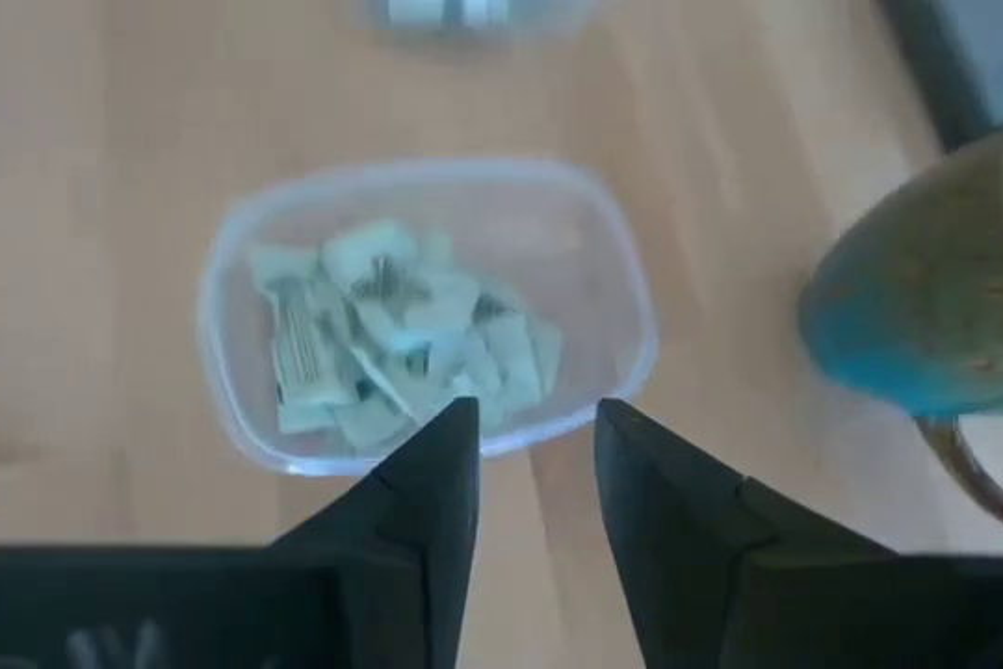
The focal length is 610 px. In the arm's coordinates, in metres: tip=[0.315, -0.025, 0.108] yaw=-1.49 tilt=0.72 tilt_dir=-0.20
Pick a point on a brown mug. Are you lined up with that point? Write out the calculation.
Brown mug: pixel (964, 279)
Spot straight below the gripper: (434, 488)
Gap right in the picture: about 0.156 m
Gap up in the picture: about 0.060 m
Picture right, in the arm's axes = (cos(yaw), sin(yaw)) = (cos(-1.49), sin(-1.49)) = (0.081, -0.997)
Picture up, in the arm's axes = (-sin(yaw), cos(yaw)) = (0.997, 0.081)
Move = gap right * picture right + gap up * picture up = 0.156 * (0.081, -0.997) + 0.060 * (0.997, 0.081) = (0.072, -0.151) m
Goal = tip + move = (0.315, -0.025) + (0.072, -0.151) = (0.387, -0.176) m
Length of the move = sqrt(0.072^2 + (-0.151)^2) = 0.167 m
Lined up (within 0.02 m)? 0.167 >= 0.02, so no
